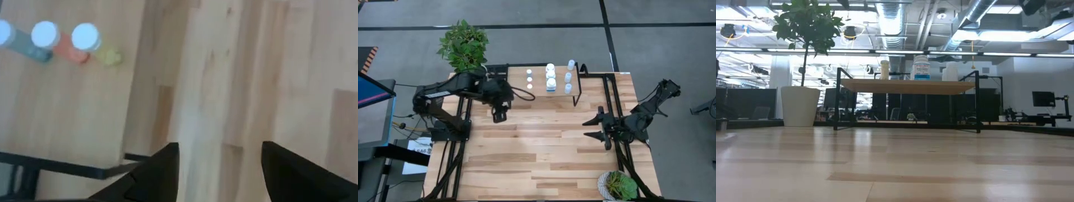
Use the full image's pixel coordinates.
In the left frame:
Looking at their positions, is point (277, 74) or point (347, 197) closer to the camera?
point (347, 197)

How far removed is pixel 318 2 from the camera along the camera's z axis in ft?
1.325

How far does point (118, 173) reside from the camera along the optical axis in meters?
0.272

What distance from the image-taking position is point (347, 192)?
0.057 meters

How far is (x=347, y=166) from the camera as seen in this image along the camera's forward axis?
35.3 cm

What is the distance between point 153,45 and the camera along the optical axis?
45.0cm

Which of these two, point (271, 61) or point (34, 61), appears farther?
point (271, 61)

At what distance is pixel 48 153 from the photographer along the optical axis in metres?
0.292

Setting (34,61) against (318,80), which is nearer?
(34,61)

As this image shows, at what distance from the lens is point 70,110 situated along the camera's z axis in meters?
0.295

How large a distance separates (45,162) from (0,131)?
76 millimetres

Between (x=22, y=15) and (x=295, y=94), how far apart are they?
16.17 inches

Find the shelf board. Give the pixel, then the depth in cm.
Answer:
[62, 102], 29.9 cm

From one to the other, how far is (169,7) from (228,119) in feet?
0.768

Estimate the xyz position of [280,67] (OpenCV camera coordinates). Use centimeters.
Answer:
(17.2, -5.7, 39.9)

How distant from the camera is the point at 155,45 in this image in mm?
449

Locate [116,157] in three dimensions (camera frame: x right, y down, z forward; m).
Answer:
(-0.069, 0.064, 0.274)

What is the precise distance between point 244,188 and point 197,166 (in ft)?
0.275
